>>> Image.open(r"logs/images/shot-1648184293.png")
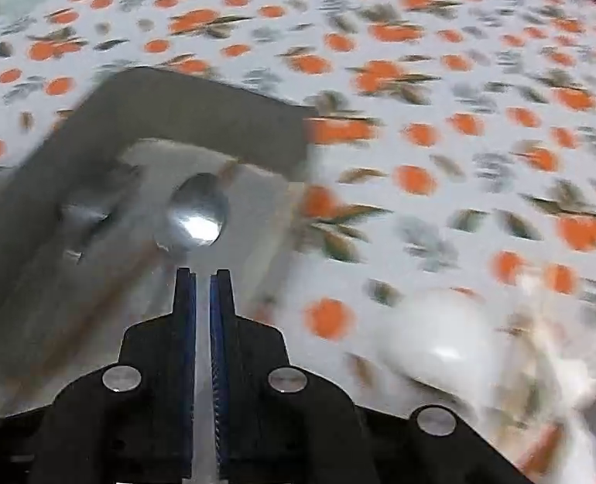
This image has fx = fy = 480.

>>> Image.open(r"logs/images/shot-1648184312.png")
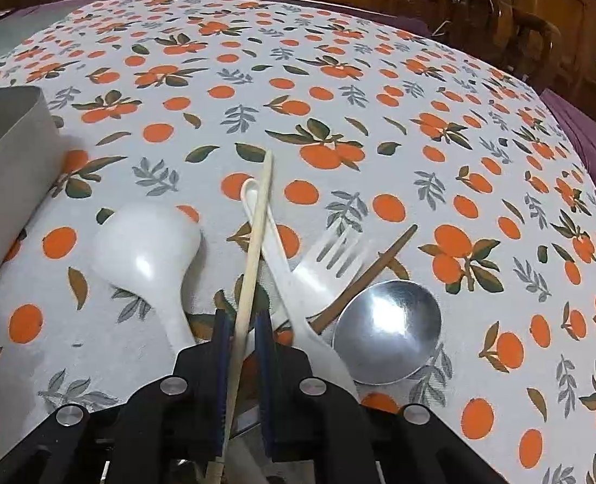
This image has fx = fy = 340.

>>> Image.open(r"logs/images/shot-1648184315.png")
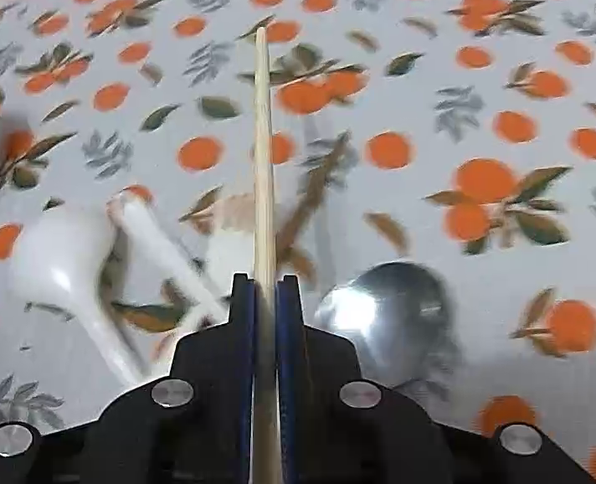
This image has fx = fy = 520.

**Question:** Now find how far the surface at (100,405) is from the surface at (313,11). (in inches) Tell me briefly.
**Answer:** ~9.6 inches

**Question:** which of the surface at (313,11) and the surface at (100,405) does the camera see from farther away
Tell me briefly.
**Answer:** The surface at (313,11).

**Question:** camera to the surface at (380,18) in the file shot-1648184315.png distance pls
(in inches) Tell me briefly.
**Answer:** Close to 10.9 inches.

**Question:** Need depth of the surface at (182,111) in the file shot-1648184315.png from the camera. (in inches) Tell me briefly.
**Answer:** Roughly 10.1 inches.

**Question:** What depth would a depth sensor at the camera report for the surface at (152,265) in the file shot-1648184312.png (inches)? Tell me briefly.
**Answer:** 5.2 inches.

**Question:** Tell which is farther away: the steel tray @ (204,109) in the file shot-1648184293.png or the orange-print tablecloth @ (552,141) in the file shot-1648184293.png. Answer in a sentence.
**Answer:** That's the orange-print tablecloth.

